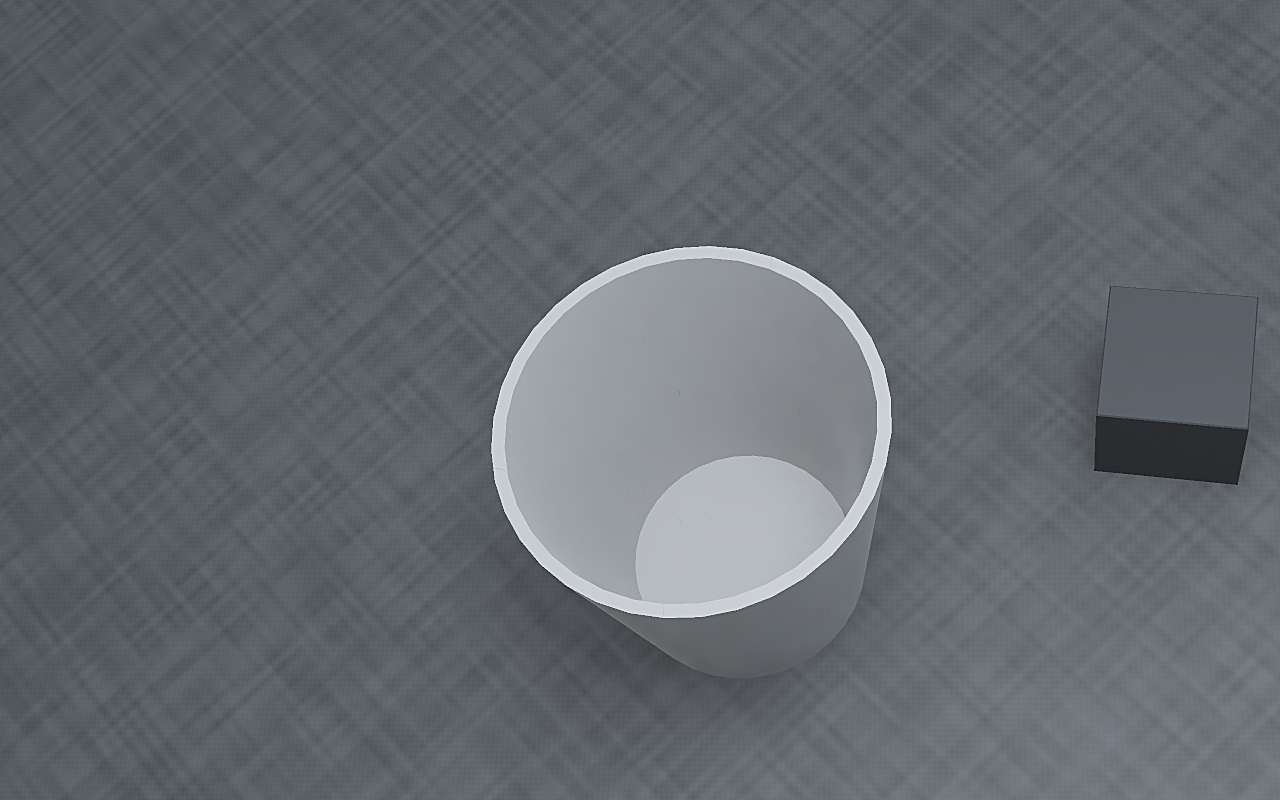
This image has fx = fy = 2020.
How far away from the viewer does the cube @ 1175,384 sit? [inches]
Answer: 18.6
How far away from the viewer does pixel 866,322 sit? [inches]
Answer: 21.0
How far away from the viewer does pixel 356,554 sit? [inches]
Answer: 21.0
